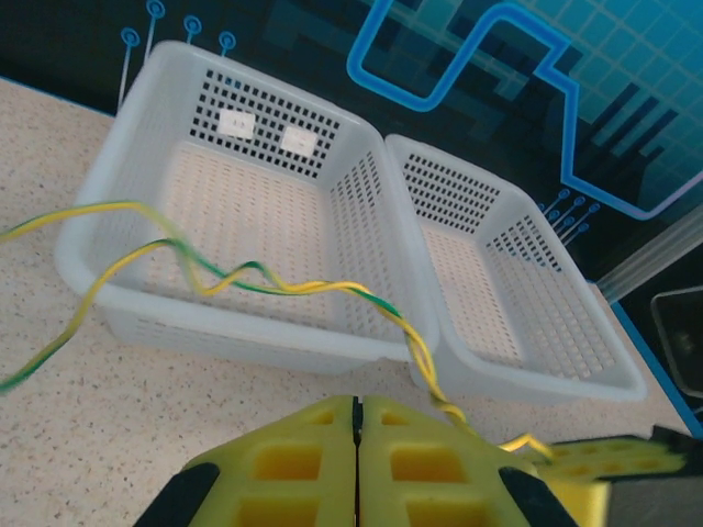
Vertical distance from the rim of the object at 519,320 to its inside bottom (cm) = 9.8
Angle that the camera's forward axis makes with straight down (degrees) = 52
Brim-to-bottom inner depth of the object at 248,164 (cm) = 9.9
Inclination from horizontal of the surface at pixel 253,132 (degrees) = 75
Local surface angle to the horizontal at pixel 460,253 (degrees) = 1
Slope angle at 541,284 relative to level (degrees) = 76
